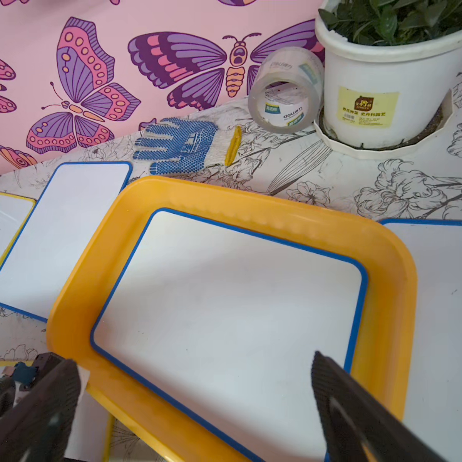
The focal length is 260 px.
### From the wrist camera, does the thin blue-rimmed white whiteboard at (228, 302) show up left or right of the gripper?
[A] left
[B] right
[B]

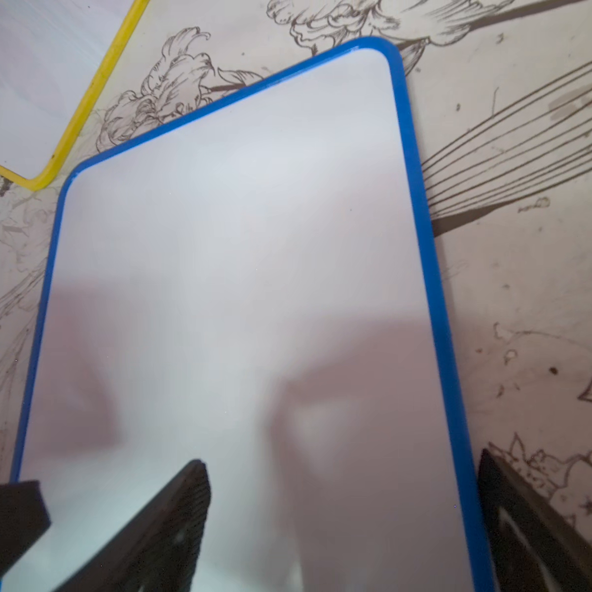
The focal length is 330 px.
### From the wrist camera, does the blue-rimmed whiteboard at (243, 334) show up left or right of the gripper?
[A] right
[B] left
[B]

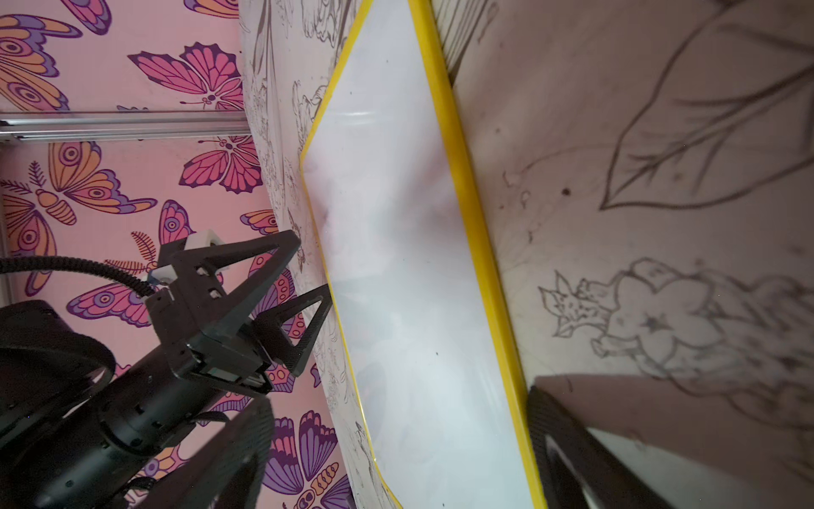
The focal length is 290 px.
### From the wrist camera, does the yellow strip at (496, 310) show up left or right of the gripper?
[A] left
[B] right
[B]

